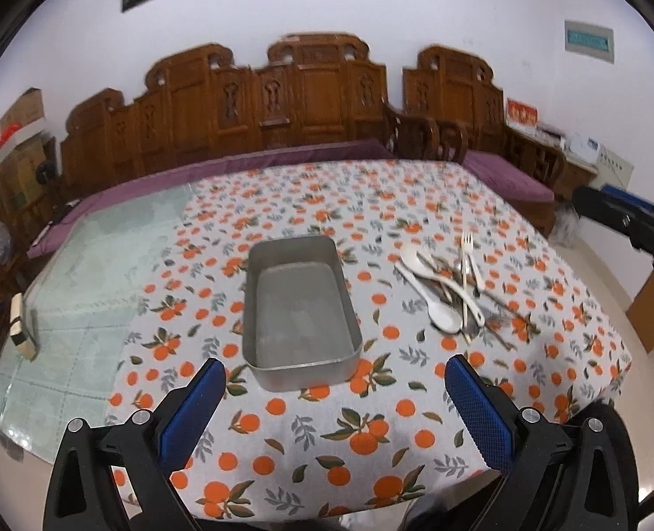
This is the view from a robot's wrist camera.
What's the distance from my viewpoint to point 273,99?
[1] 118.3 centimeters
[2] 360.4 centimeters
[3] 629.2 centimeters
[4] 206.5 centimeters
[1]
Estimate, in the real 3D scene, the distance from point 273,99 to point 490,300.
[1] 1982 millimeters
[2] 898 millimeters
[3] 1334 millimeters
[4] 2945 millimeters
[3]
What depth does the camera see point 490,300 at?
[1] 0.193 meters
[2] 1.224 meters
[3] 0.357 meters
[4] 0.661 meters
[3]
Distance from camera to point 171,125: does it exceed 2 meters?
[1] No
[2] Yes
[1]
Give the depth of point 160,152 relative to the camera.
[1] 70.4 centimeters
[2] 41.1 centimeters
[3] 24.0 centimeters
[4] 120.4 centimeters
[4]
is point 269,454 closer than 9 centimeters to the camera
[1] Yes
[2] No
[2]
